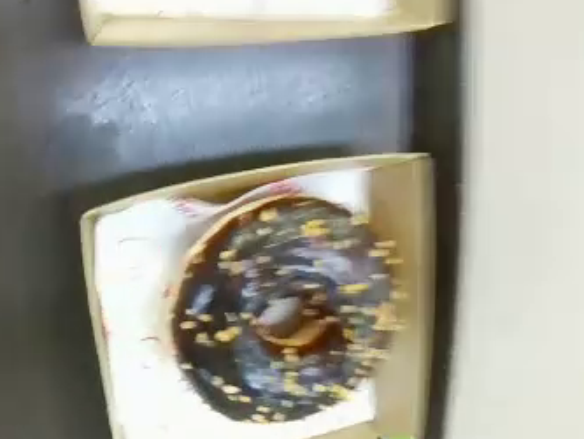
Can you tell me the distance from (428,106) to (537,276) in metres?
0.128

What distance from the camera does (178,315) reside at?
0.226 m

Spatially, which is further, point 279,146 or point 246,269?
point 279,146

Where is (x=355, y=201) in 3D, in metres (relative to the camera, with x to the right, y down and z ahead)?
(0.026, -0.008, 0.255)

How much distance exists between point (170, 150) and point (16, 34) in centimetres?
7.4

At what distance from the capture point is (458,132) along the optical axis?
0.259 m

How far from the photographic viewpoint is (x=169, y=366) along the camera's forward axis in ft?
0.800

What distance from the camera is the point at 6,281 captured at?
0.749 feet

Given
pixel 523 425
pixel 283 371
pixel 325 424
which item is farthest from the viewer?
pixel 523 425

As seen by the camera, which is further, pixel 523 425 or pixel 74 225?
pixel 523 425

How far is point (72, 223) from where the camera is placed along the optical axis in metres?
0.234

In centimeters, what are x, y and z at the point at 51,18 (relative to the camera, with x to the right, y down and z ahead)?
(-8.6, -7.5, 21.4)

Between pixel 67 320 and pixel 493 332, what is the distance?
221 mm

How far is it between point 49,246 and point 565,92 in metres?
0.263

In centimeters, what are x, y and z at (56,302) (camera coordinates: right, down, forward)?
(-9.3, 3.3, 23.8)

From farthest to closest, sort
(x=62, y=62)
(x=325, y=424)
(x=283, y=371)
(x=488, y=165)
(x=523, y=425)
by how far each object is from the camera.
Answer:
(x=523, y=425), (x=488, y=165), (x=325, y=424), (x=283, y=371), (x=62, y=62)

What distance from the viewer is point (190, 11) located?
220 mm

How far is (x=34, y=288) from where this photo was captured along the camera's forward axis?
0.233 meters

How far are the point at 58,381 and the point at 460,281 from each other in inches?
7.05

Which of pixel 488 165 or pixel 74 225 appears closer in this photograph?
pixel 74 225

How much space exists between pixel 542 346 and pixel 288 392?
0.184 metres

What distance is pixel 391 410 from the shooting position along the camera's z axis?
28.1 centimetres

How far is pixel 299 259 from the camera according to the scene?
23.4cm
